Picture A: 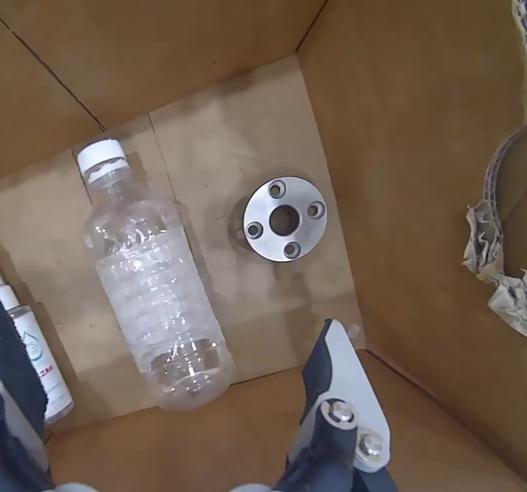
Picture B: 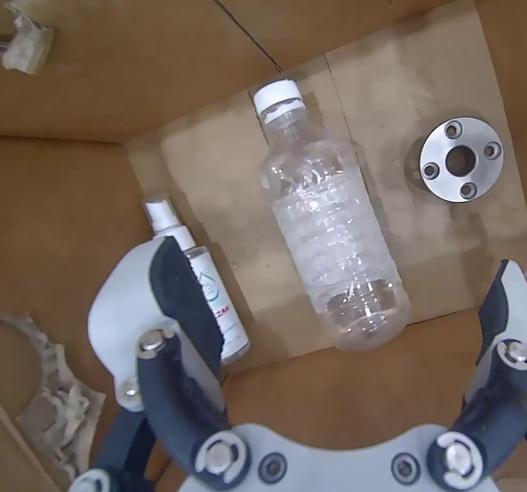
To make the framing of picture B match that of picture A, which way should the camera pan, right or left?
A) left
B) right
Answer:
B
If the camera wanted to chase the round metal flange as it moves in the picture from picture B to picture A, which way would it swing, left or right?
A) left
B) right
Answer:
A
